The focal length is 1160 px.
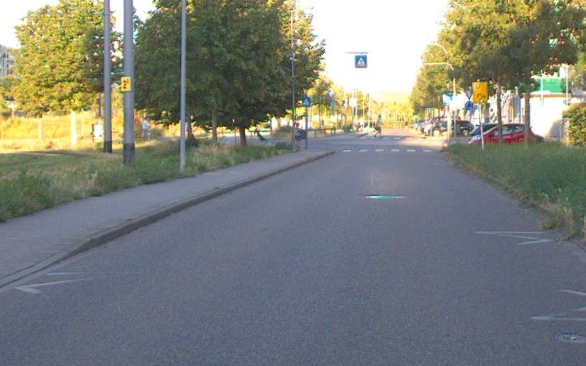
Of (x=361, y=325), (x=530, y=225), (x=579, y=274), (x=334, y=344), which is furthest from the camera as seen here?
(x=530, y=225)

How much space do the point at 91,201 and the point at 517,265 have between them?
1038 cm

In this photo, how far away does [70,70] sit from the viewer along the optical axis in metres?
63.7

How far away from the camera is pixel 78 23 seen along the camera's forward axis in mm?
63673

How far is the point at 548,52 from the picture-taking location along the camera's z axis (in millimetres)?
40041

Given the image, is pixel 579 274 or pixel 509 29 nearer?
pixel 579 274

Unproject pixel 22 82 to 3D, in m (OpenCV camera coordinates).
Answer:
(-16.51, -5.96, 73.49)

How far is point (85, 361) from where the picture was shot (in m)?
7.73

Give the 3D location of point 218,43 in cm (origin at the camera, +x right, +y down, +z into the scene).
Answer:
(-268, -486, 4271)

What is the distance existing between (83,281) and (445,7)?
4452cm

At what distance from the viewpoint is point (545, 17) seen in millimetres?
40455

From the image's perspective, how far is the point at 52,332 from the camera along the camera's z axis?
349 inches

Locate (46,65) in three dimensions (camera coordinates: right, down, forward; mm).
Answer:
(-13439, -6151, 65279)

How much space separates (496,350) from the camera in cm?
768

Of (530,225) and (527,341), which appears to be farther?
(530,225)

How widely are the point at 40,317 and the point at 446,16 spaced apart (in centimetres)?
4631

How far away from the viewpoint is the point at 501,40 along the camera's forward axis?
42.3 metres

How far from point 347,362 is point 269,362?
19.0 inches

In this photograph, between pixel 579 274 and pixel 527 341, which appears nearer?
pixel 527 341

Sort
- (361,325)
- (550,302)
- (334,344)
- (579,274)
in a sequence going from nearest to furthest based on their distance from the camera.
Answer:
1. (334,344)
2. (361,325)
3. (550,302)
4. (579,274)

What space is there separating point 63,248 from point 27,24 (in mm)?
61459

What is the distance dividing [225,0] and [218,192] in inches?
841

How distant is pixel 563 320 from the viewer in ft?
29.0
